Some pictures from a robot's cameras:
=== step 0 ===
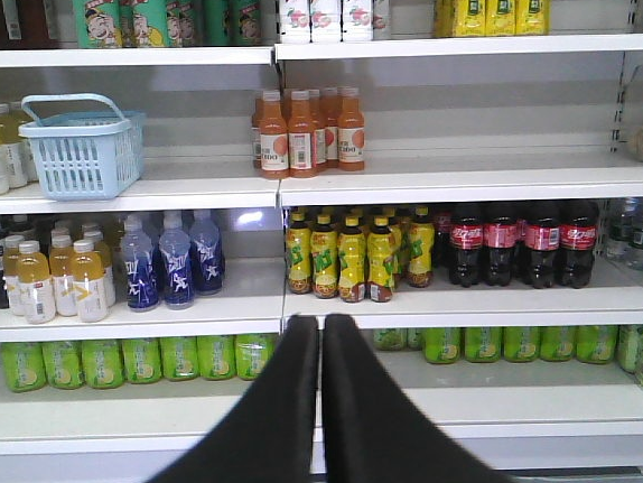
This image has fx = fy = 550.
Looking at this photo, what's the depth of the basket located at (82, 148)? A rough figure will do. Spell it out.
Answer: One hundred eight centimetres.
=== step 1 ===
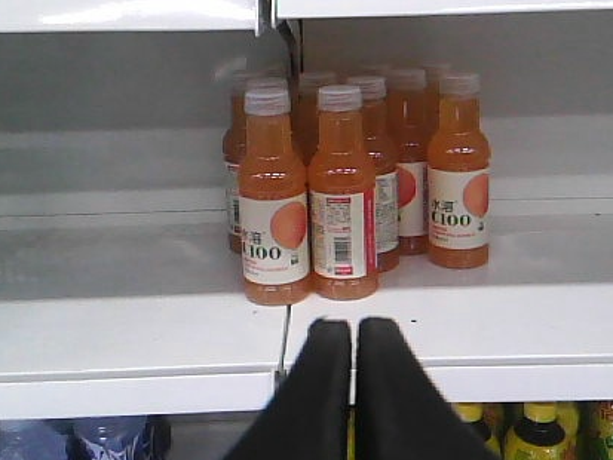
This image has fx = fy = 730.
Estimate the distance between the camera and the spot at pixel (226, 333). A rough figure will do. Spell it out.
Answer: Sixty-four centimetres.
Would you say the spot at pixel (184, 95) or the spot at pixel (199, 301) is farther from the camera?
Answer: The spot at pixel (184, 95).
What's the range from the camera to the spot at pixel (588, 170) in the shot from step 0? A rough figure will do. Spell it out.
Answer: One hundred twenty-seven centimetres.
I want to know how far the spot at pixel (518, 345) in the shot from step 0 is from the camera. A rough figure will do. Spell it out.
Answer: One hundred twenty-six centimetres.
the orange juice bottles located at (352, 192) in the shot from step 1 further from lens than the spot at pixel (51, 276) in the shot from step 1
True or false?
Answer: False.
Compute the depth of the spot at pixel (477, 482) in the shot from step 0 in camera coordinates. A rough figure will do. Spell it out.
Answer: Six centimetres.
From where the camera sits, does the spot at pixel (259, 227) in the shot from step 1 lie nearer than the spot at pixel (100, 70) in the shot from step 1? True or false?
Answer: True.
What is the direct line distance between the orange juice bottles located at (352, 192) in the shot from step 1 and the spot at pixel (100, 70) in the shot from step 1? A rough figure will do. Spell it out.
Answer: Thirty-seven centimetres.
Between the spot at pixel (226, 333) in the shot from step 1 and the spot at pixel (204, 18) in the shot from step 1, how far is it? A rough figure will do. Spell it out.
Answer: Twenty-eight centimetres.
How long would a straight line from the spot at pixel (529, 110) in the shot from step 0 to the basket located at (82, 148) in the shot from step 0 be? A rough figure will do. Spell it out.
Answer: One hundred nine centimetres.
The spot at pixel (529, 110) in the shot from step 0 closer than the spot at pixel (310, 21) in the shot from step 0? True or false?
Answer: False.
